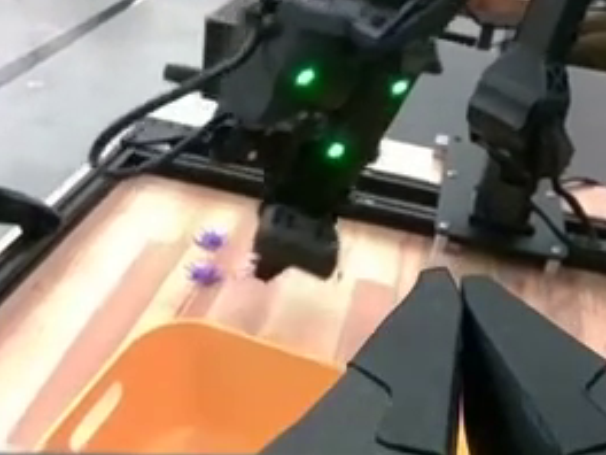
- Distance of the spot at x=451, y=309 from the lens (mm)?
= 89
- Camera-to-spot at x=503, y=125 range (mm)?
= 628
- Let me know the depth of the spot at x=95, y=28. Answer in mm.
= 3437
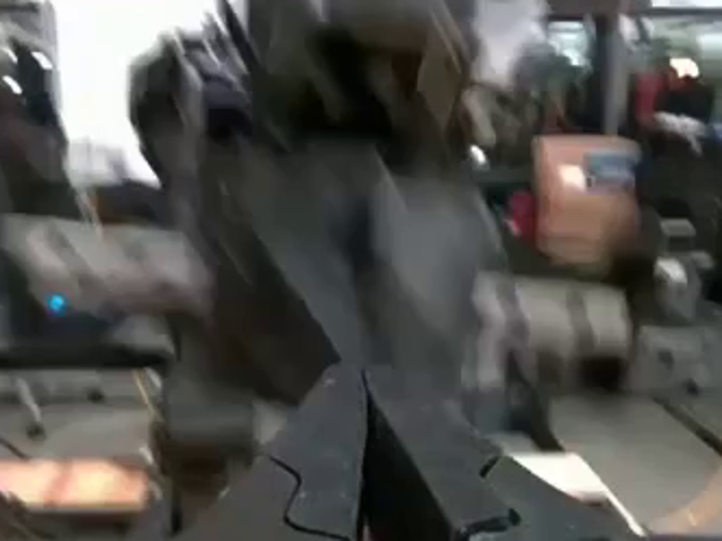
- Distance of the spot at x=651, y=416 from the lens (mm)?
= 3017
- Camera-to-spot at x=98, y=431 range (mm)?
= 2650
- Let me know the depth of the spot at x=394, y=116. Answer in mm.
= 214
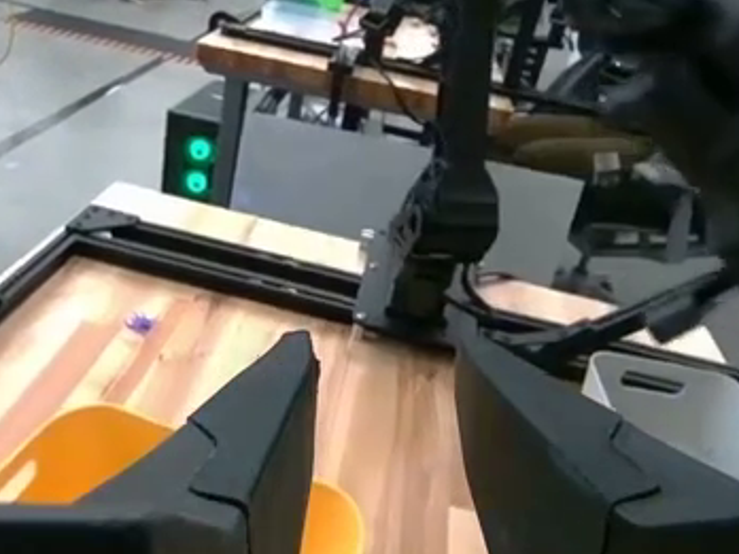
- Distance of the spot at x=323, y=321 from the lens (mm)?
= 703
- Camera-to-spot at x=710, y=71 range (mm)?
= 361
- Let me know the depth of the spot at x=56, y=194. Answer in mm.
= 2608
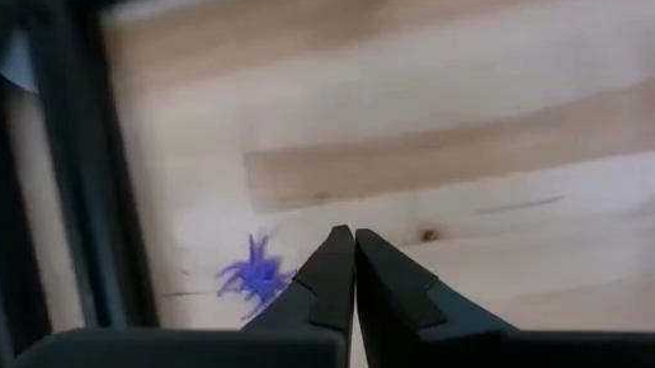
- Distance of the spot at x=423, y=103 from the lens (mm)?
= 148
- Camera-to-spot at x=93, y=56 range (mm)?
= 160
- Let me know the depth of the spot at x=386, y=5. Answer in mm.
= 147
